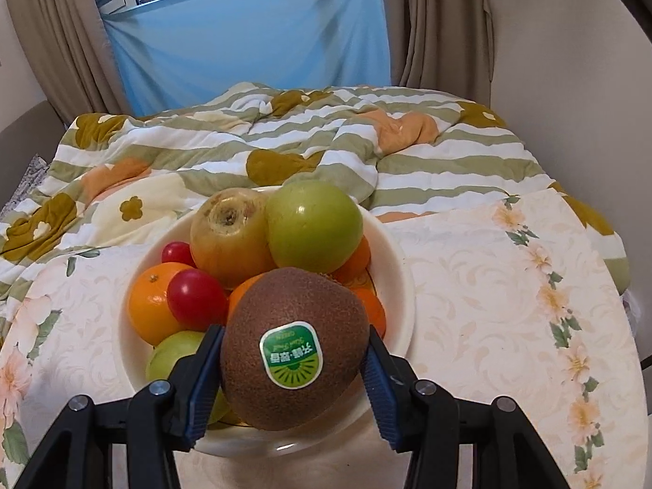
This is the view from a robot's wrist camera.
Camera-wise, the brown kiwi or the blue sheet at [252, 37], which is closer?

brown kiwi

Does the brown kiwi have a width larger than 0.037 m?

Yes.

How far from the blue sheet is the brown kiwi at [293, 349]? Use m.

1.410

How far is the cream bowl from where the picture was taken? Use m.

0.168

